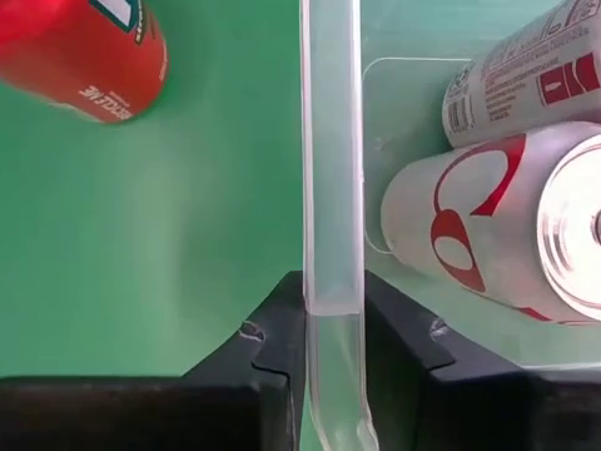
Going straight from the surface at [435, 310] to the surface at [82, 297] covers 20.2cm.
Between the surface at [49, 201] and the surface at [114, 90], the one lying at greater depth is the surface at [49, 201].
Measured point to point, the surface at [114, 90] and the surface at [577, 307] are 19.0cm apart.
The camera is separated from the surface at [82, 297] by 22.4cm.
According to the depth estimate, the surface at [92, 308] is 22.5cm from the camera.
